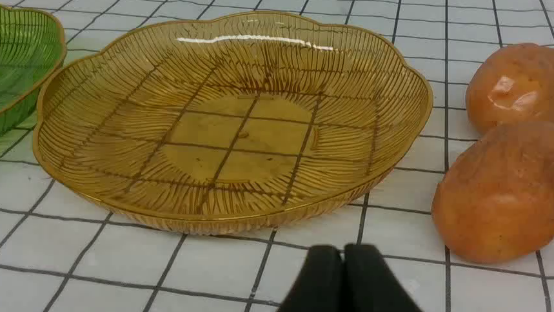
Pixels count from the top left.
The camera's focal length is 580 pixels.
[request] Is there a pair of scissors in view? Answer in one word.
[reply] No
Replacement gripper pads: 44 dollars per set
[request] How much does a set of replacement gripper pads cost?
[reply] A set of replacement gripper pads costs 44 dollars.
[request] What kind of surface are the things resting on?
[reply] They are resting on a white surface with a grid of dark lines.
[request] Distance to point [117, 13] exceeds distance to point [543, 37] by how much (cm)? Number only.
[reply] 8.4
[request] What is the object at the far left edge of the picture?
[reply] It is a green, ribbed, see-through dish that is only partly in view.
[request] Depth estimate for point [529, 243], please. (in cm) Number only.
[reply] 28.5
